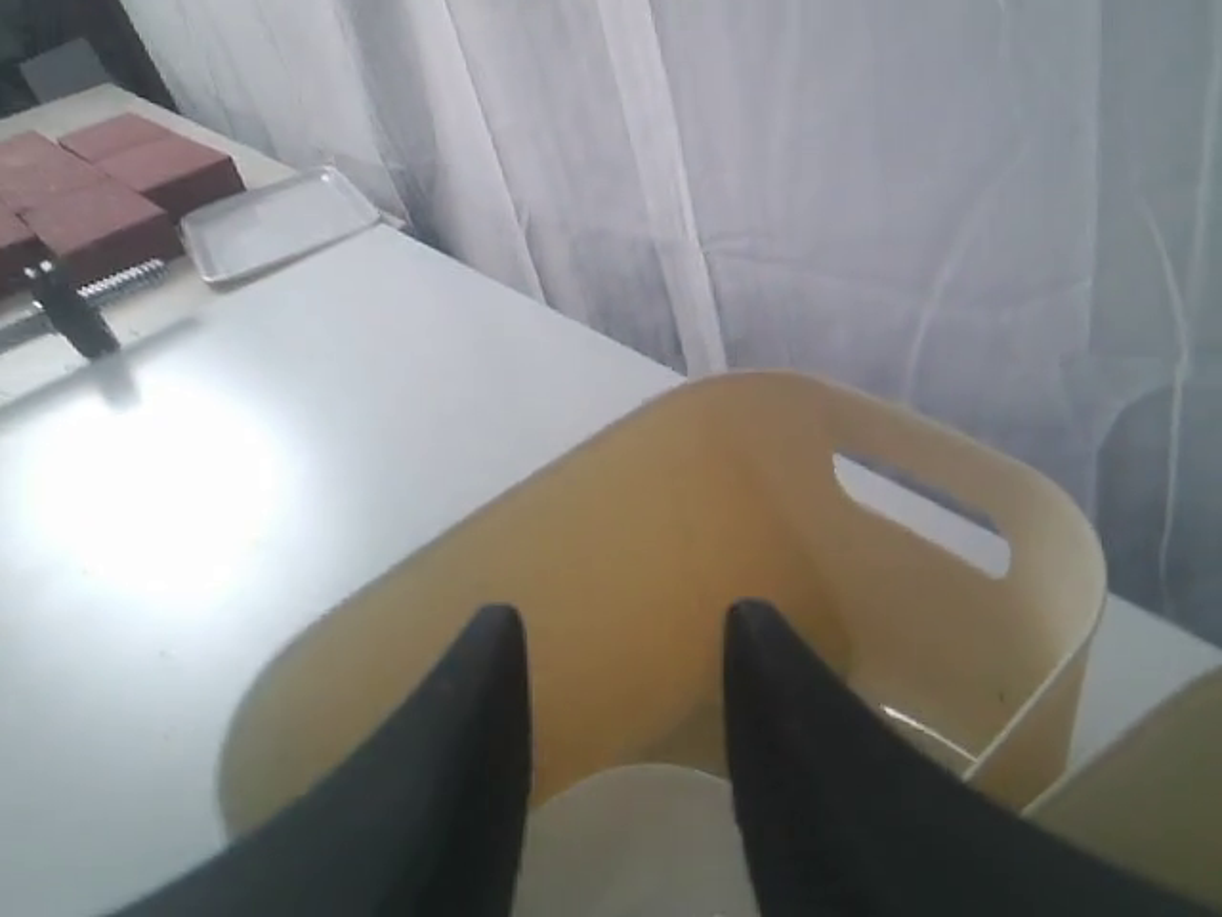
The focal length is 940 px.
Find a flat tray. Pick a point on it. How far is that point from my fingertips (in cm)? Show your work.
Where the fingertips would meet: pixel (604, 668), depth ≈ 12.0 cm
Flat tray: pixel (277, 228), depth ≈ 99.9 cm
Ahead = object depth − fingertip depth = 99.9 − 12.0 = 87.9 cm
Right of the fingertips ≈ -34.9 cm
Down from the fingertips ≈ -23.3 cm
Distance = √(ahead² + right² + down²) = √(87.9² + (-34.9)² + (-23.3)²) = 97.4 cm
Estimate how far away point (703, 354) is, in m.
0.682
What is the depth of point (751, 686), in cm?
9.7
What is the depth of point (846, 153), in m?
0.490
